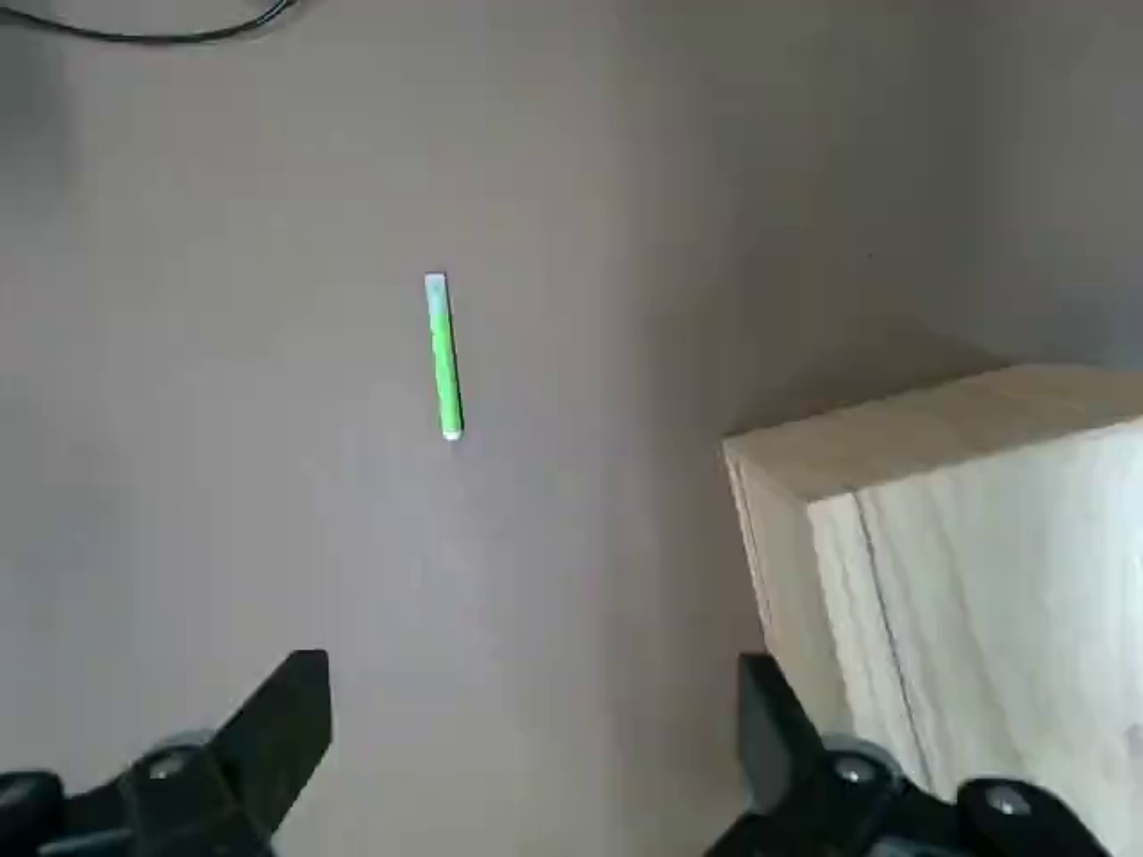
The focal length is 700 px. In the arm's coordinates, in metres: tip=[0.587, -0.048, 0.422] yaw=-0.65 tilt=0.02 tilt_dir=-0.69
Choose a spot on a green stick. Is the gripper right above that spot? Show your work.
Green stick: pixel (443, 354)
Spot straight below the gripper: (561, 434)
Offset right in the picture: about -0.095 m
Offset up in the picture: about 0.067 m
Picture right, in the arm's axes = (cos(yaw), sin(yaw)) = (cos(-0.65), sin(-0.65)) = (0.796, -0.605)
Picture up, in the arm's axes = (-sin(yaw), cos(yaw)) = (0.605, 0.796)
Move = offset right * picture right + offset up * picture up = -0.095 * (0.796, -0.605) + 0.067 * (0.605, 0.796) = (-0.035, 0.111) m
Target = tip + move = (0.587, -0.048) + (-0.035, 0.111) = (0.552, 0.063) m
Length of the move = sqrt((-0.035)^2 + 0.111^2) = 0.116 m
Lined up (within 0.02 m)? 0.116 >= 0.02, so no
